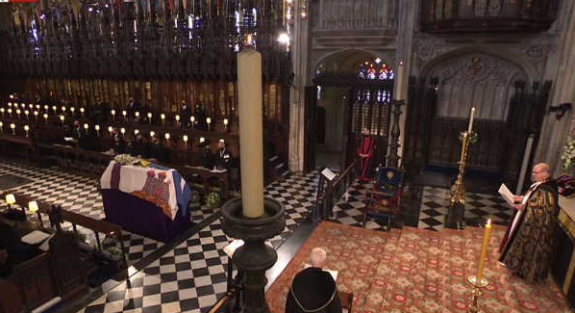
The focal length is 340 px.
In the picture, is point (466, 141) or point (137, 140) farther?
point (137, 140)

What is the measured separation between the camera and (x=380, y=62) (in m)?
13.0

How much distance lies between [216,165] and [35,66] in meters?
14.1

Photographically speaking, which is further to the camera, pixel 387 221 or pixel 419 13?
pixel 419 13

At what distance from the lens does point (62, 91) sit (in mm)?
16925

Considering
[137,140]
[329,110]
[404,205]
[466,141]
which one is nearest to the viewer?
[466,141]

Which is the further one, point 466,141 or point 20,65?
point 20,65

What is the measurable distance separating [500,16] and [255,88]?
929 cm

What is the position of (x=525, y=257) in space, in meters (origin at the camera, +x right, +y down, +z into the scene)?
(3.26, 1.39, 4.78)

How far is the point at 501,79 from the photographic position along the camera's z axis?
987cm

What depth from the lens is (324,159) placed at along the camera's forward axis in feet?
46.1

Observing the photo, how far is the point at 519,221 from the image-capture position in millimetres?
4870

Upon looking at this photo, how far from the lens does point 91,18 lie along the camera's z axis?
49.4 feet

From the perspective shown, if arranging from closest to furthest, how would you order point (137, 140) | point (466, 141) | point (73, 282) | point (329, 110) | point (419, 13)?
point (73, 282)
point (466, 141)
point (419, 13)
point (137, 140)
point (329, 110)

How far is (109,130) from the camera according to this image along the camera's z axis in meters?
12.4

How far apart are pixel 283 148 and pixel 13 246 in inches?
329

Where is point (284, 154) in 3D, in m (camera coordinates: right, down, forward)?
(-0.13, -0.07, 12.10)

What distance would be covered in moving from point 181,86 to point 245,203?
13317mm

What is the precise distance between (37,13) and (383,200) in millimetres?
17794

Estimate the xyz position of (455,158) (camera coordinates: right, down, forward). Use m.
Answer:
(5.18, 0.06, 10.72)

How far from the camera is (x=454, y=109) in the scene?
10530 millimetres

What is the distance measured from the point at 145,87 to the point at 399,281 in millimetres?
12981

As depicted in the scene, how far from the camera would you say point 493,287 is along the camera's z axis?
15.7 ft
